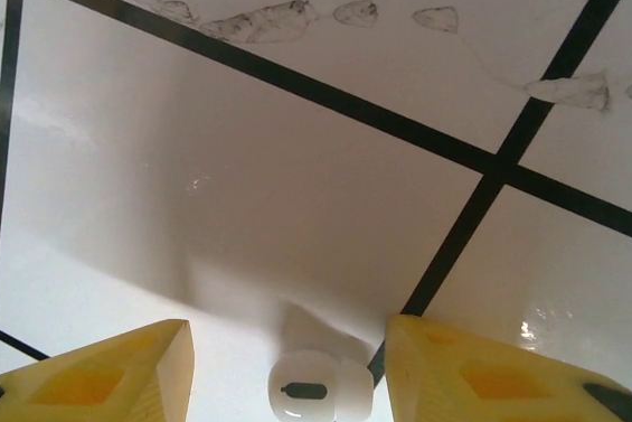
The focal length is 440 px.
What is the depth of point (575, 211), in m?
0.07
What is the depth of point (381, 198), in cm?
8.3
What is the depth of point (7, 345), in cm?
12.7
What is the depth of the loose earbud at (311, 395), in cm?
9.1
